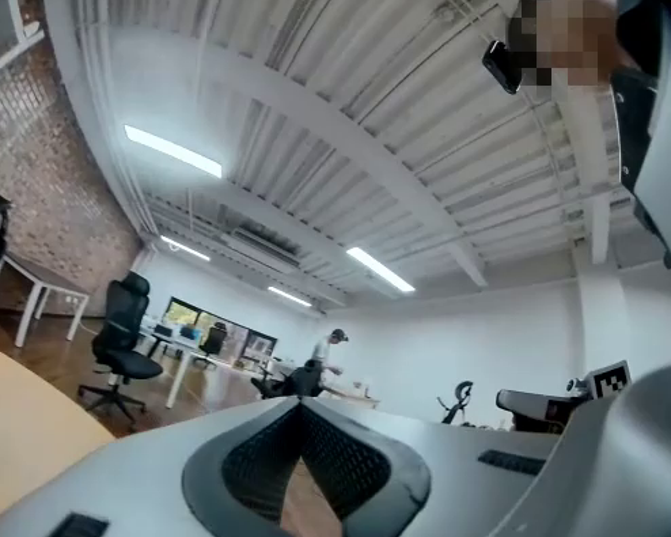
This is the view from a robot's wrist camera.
Depth to the point at (378, 117), please. Answer in a sentence.
The picture puts the point at (378, 117) at a depth of 1.54 metres.

How far away from the viewer does the point at (357, 150) sit? Answer in a sentence.
Looking through the camera, the point at (357, 150) is about 1.60 metres away.

Which is further into the scene, the point at (251, 162) or the point at (266, 214)? Answer in a sentence.
Between the point at (251, 162) and the point at (266, 214), the greater distance from the camera belongs to the point at (266, 214).

depth of the point at (166, 287)
Answer in a sentence.
The point at (166, 287) lies at roughly 3.98 metres from the camera.

what depth is the point at (402, 412) at
Answer in a sentence.
The range from the camera to the point at (402, 412) is 2.72 metres.

How far away does the point at (425, 359) sit from the point where this was shot? Answer in a sentence.
The point at (425, 359) appears at a camera distance of 2.93 metres.

Report the point-to-point distance between the point at (425, 359) and the point at (357, 150). Answer in a sentence.
The Euclidean distance from the point at (425, 359) to the point at (357, 150) measures 2.97 metres.

how far is it the point at (166, 287) to the point at (402, 412)
Answer in a sentence.
The distance from the point at (166, 287) to the point at (402, 412) is 5.66 metres.

